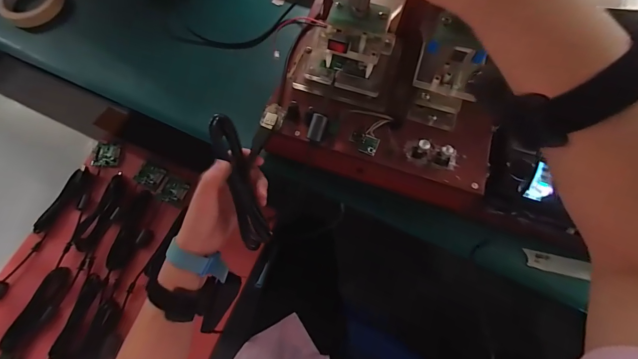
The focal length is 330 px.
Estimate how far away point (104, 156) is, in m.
0.714
